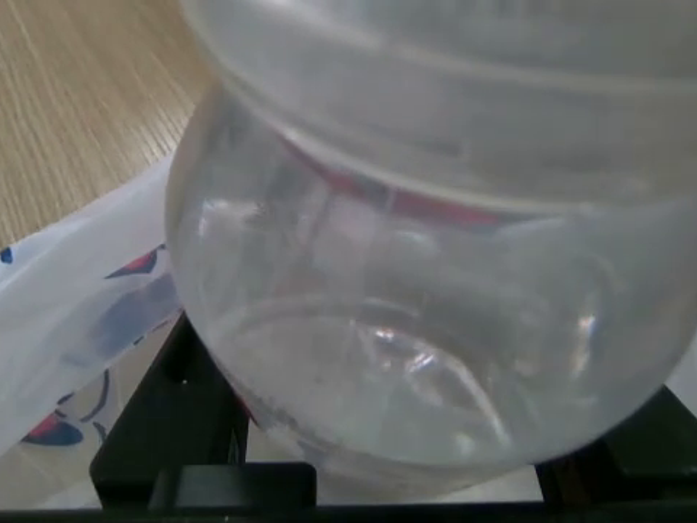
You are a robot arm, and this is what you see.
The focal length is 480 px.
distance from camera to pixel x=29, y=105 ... 26.9 centimetres
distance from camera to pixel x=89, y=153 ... 25.1 centimetres
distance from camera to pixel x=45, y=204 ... 23.1 centimetres
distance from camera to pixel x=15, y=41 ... 30.1 centimetres
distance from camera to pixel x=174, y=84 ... 28.4 centimetres
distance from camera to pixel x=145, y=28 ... 31.5 centimetres
